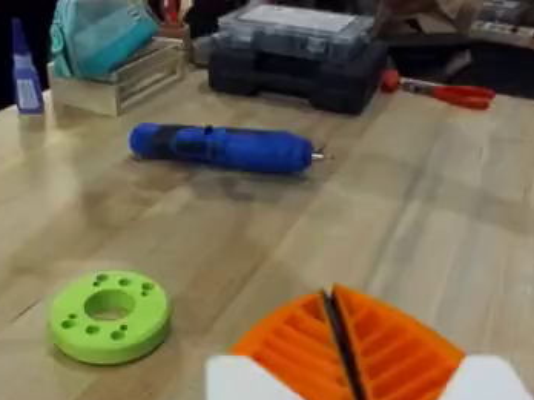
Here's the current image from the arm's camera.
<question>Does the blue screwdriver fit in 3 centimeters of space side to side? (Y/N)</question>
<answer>N.</answer>
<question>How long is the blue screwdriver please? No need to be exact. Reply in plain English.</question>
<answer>That's around 21 centimeters.</answer>
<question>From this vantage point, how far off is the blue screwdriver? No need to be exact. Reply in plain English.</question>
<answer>Looks like 60 centimeters.</answer>
